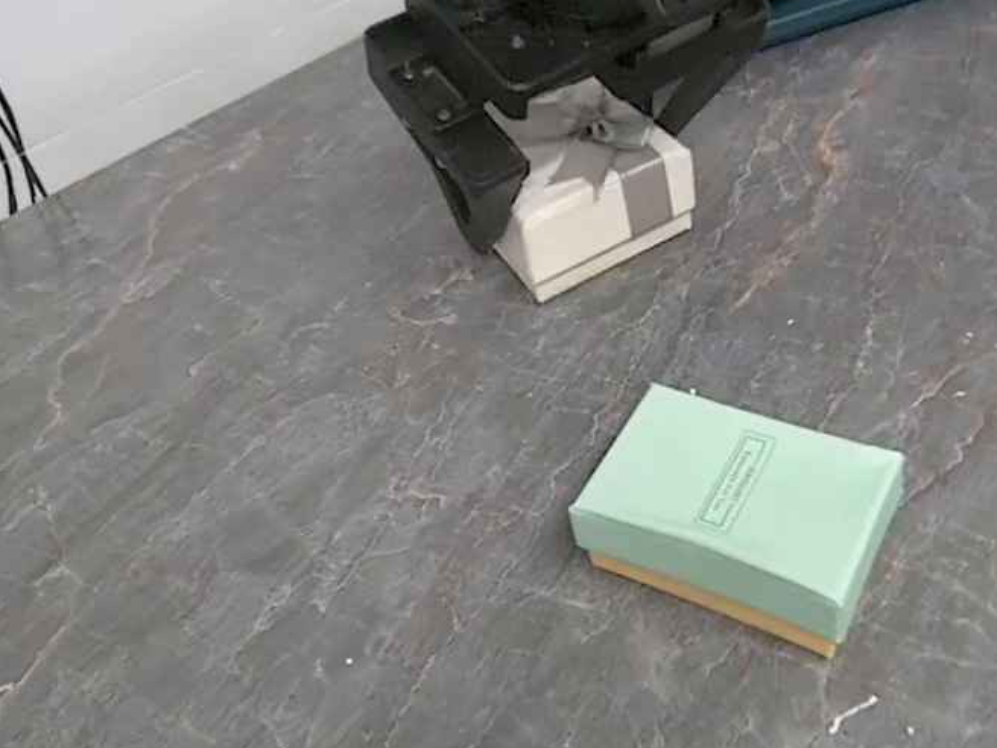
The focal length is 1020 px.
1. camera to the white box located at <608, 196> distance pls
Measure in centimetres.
Roughly 38.8 centimetres from the viewpoint.
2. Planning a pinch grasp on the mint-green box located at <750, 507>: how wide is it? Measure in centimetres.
roughly 5.2 centimetres
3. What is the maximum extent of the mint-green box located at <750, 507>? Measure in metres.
Approximately 0.080 metres.
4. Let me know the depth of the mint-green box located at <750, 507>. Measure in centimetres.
27.8 centimetres, roughly.
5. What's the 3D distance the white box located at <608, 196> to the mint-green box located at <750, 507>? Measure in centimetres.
I get 15.3 centimetres.
